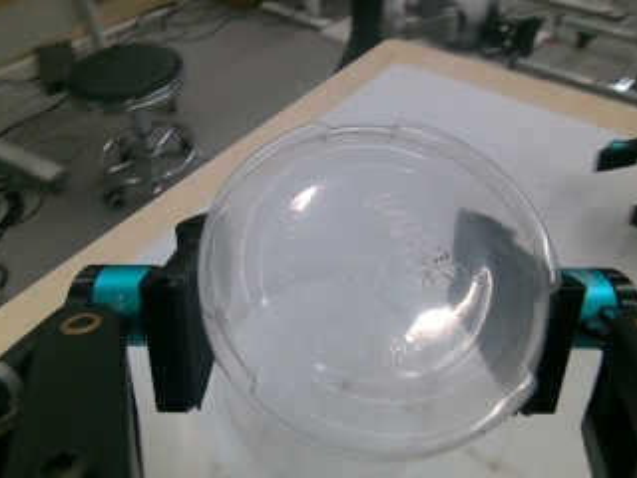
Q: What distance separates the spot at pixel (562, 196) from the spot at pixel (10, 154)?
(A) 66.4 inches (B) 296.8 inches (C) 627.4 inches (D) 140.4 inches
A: A
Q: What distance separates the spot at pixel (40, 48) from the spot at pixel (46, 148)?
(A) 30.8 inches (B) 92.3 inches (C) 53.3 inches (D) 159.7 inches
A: A
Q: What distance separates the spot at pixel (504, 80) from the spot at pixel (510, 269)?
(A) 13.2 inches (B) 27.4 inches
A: B
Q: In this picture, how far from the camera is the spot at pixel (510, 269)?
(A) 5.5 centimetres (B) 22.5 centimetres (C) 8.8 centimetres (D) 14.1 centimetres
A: C
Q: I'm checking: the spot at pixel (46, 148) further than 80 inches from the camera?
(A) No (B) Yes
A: A
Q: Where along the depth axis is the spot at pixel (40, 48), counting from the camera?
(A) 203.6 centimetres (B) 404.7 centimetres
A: A
